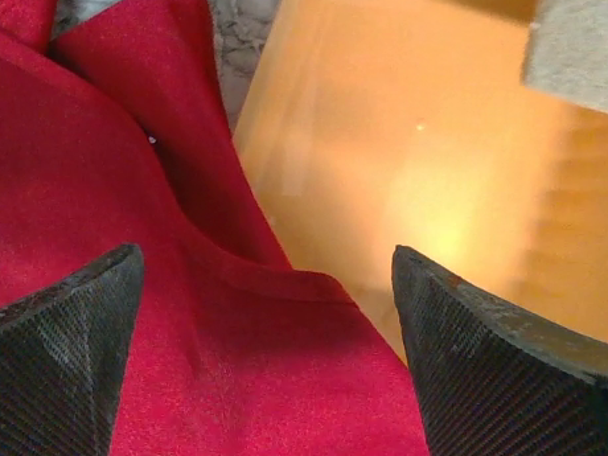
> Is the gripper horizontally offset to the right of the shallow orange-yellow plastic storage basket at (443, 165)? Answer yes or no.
no
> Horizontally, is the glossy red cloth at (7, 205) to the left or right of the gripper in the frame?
left
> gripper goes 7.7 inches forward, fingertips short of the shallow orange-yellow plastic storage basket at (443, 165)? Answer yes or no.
no
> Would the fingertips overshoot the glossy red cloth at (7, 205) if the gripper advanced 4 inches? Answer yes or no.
yes
